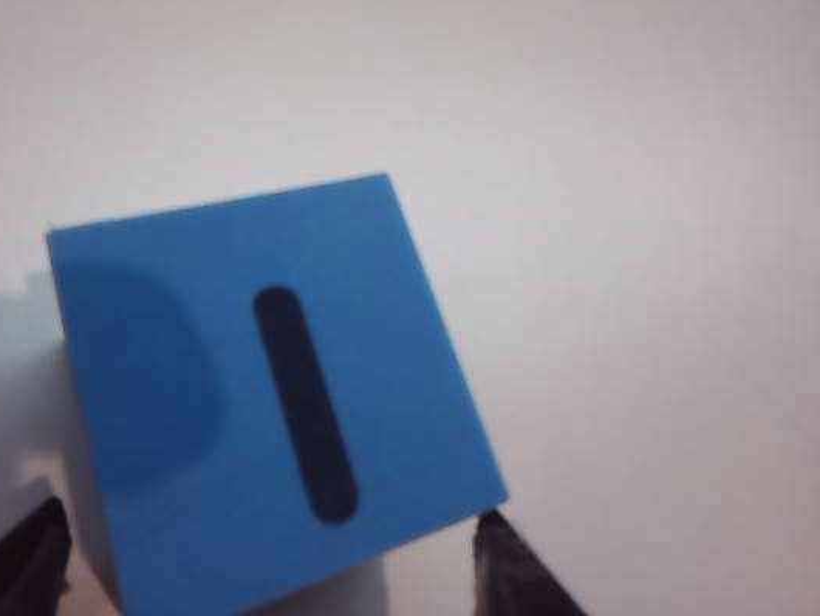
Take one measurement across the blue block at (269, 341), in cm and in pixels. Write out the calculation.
Real span ≈ 5.1 cm
Edges: (240, 200), (320, 578)
Apparent span = √((320 − 240)² + (578 − 200)²) = 386 px
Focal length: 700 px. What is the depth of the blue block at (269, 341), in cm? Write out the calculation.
Depth = focal length × real span ÷ apparent span = 700 × 5.1 ÷ 386 = 9.2 cm
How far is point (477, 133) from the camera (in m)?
0.185
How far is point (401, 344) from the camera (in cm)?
10.0
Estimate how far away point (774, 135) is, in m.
0.219
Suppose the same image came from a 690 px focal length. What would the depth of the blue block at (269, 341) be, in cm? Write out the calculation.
Depth = focal length × real span ÷ apparent span = 690 × 5.1 ÷ 386 = 9.1 cm
